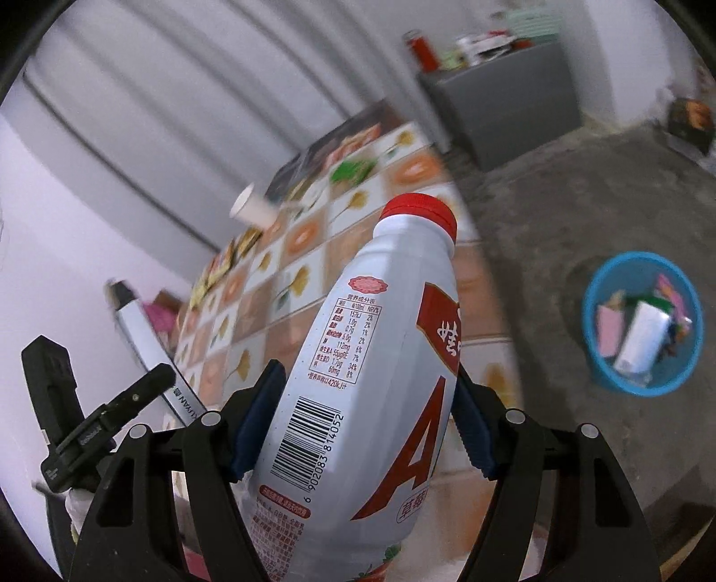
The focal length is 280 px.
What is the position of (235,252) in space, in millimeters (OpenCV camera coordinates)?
(-264, -88, 511)

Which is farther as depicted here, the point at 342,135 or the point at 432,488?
the point at 342,135

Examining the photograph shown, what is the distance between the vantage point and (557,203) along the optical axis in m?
0.648

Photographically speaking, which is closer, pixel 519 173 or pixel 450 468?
pixel 450 468

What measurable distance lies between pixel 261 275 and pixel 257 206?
165mm

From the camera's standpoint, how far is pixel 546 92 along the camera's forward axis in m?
0.600

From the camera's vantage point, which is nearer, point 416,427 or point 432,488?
point 416,427

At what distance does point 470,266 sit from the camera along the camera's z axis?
8.17 inches

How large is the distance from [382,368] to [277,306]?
268 millimetres

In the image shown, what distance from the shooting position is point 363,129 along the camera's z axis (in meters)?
0.617

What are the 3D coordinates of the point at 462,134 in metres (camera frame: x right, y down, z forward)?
(0.341, -0.562, 0.798)

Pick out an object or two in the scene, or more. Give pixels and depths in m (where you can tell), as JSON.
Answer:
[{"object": "grey cabinet", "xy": [506, 103], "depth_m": 0.653}, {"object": "blue trash basket", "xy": [599, 371]}, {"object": "green wrapper", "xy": [351, 170], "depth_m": 0.390}, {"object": "concrete floor", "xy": [559, 211], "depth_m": 0.636}, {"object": "tiled table", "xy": [304, 268], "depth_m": 0.326}, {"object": "paper cup", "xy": [253, 211], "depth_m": 0.463}]

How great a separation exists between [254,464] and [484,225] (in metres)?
0.848

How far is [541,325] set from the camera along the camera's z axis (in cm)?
54.0

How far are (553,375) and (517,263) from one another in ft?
1.026

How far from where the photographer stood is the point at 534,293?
585mm

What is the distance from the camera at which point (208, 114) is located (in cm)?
80.2

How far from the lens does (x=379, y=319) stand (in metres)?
0.084
